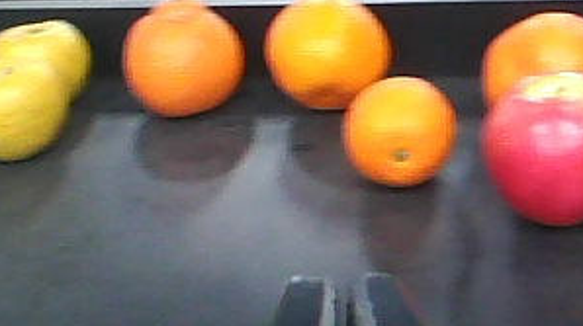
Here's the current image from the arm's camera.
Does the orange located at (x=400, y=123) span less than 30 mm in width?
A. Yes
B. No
B
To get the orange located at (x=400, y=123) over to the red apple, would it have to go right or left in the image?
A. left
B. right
B
